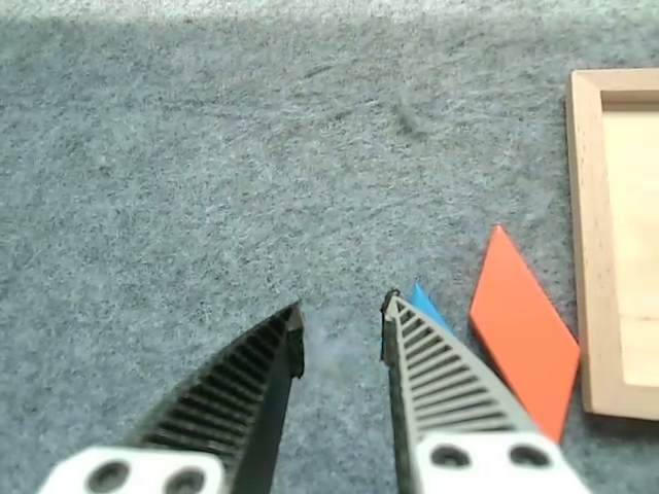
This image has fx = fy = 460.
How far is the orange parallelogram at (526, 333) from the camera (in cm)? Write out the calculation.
Physical span: about 2.6 cm
Opposite edges: (488, 359), (558, 313)
Span in the image = sqrt((558 - 488)^2 + (359 - 313)^2) = 84 px
Distance from the camera = focal length * physical span / span in the image = 460 * 2.6 / 84 = 14.2 cm
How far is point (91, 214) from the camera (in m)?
0.206
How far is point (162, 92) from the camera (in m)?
0.220
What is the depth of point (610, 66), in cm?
18.0
